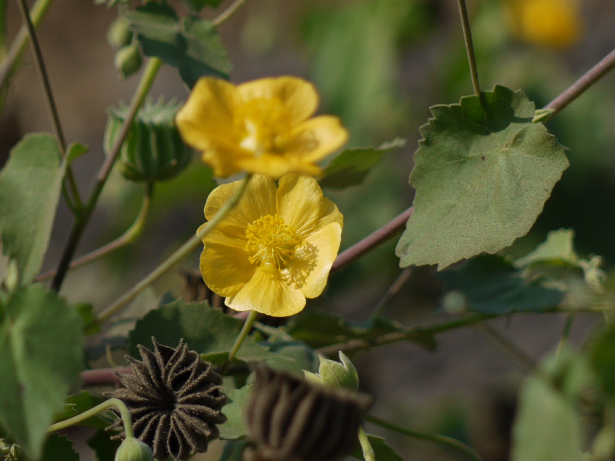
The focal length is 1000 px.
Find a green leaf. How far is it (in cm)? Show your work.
Position in the image: (478, 179)
Opposite edges: (419, 265), (529, 101)
Span in the image = sqrt((529 - 419)**2 + (265 - 101)**2) = 197 px
Physical span ~ 4.0 cm
Depth = focal length * physical span / span in the image = 1000 * 4.0 / 197 = 20.3 cm
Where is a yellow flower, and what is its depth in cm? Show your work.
Position in the image: (259, 126)
Opposite edges: (177, 117), (347, 137)
Span in the image = sqrt((347 - 177)**2 + (137 - 117)**2) = 171 px
Physical span ~ 3.0 cm
Depth = focal length * physical span / span in the image = 1000 * 3.0 / 171 = 17.5 cm
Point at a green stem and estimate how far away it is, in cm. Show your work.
Position in the image: (104, 172)
Opposite edges: (53, 288), (156, 58)
Span in the image = sqrt((156 - 53)**2 + (288 - 58)**2) = 252 px
Physical span ~ 6.0 cm
Depth = focal length * physical span / span in the image = 1000 * 6.0 / 252 = 23.8 cm
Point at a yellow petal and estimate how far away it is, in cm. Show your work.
Position in the image: (277, 165)
Opposite edges: (236, 162), (321, 170)
Span in the image = sqrt((321 - 236)**2 + (170 - 162)**2) = 85 px
Physical span ~ 1.4 cm
Depth = focal length * physical span / span in the image = 1000 * 1.4 / 85 = 16.5 cm
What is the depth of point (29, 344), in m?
0.17
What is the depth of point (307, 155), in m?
0.18
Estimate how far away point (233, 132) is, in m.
0.18
